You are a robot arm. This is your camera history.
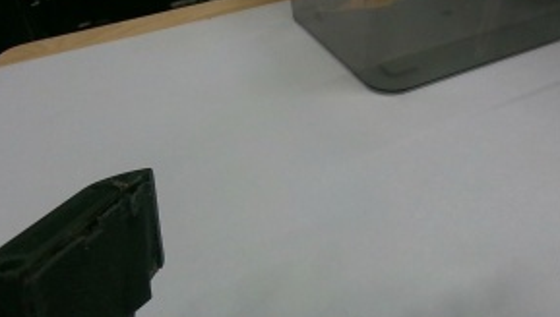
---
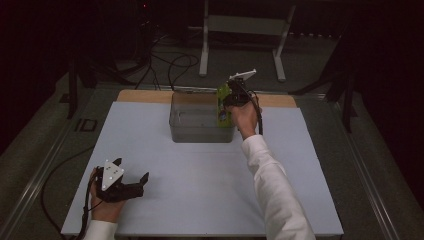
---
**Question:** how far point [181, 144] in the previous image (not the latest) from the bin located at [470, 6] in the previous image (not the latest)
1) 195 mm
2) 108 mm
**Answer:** 1) 195 mm

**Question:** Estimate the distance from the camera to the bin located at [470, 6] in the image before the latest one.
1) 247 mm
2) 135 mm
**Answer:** 1) 247 mm

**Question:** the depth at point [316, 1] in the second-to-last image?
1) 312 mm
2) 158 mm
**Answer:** 1) 312 mm

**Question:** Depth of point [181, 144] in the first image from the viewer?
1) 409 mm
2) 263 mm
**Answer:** 2) 263 mm

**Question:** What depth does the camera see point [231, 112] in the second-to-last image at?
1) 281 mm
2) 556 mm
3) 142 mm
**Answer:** 1) 281 mm

